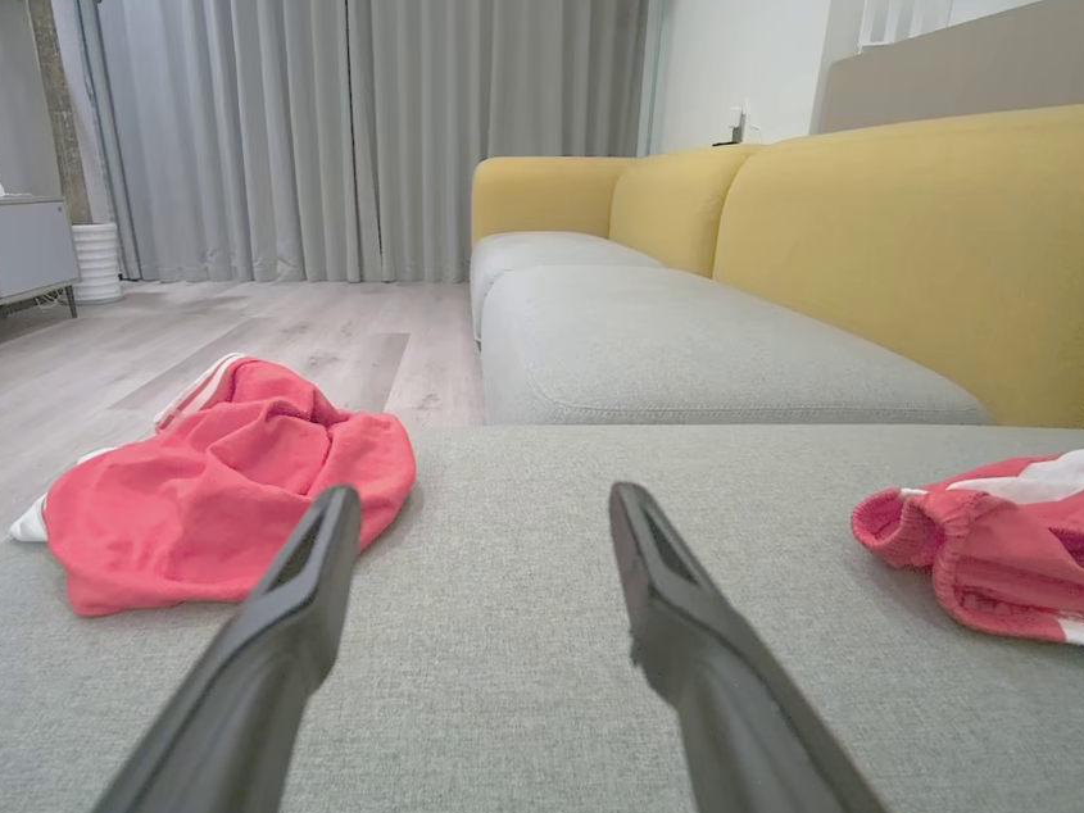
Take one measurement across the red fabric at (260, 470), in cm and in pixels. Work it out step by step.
Physical size ≈ 19.2 cm
Opposite edges: (57, 555), (391, 417)
Apparent size = √((391 − 57)² + (555 − 417)²) = 361 px
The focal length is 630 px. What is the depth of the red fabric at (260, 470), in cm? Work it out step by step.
Depth = focal length × physical size / apparent size = 630 × 19.2 / 361 = 33.5 cm
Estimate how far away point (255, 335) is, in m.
2.456
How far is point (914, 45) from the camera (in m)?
1.345
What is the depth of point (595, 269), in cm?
146.5
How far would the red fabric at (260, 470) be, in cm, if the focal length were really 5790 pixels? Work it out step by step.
Depth = focal length × physical size / apparent size = 5790 × 19.2 / 361 = 307.9 cm
